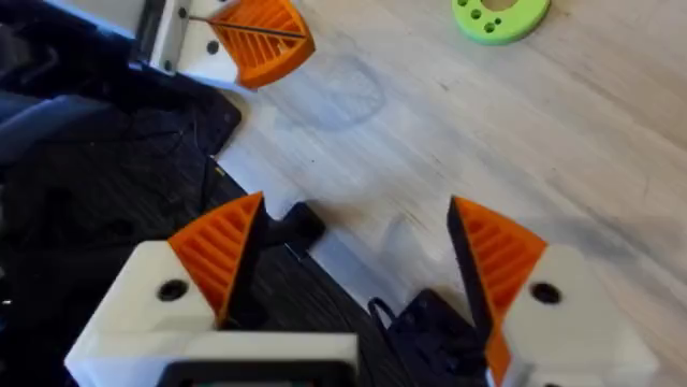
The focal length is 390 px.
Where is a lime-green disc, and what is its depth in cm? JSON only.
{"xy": [495, 27], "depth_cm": 37.3}
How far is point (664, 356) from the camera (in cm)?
34.2
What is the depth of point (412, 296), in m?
0.418
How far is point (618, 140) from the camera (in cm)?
35.4
